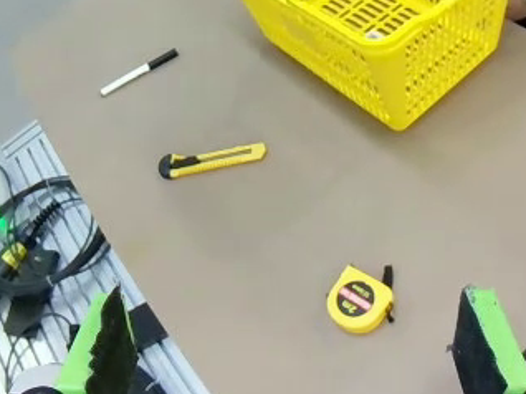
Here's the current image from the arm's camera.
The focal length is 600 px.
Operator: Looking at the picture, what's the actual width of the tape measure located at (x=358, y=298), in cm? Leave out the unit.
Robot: 6.7
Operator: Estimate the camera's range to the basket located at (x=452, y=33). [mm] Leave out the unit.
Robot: 627
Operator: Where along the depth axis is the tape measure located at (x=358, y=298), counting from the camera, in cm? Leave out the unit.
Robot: 57.5
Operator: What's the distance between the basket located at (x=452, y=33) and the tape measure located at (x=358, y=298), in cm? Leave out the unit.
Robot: 29.4
